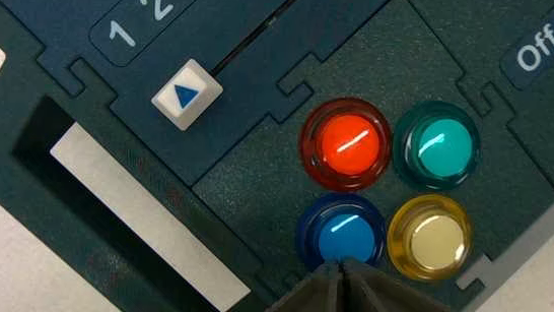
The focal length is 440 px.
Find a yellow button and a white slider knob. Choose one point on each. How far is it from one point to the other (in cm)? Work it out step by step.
Yellow button: pixel (430, 238), depth ≈ 15.8 cm
White slider knob: pixel (186, 96), depth ≈ 13.3 cm
Gap in the image plane ≈ 9.3 cm
Depth gap = 15.8 - 13.3 = 2.5 cm
Straight-line distance = √(gap in the image plane² + depth gap²) = √(9.3² + 2.5²) = 9.6 cm
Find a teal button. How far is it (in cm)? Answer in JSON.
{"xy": [436, 144], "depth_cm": 15.2}
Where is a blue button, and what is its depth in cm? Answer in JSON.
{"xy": [345, 234], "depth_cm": 15.3}
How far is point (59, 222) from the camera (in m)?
0.148
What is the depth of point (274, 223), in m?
0.157
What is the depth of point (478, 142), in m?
0.160
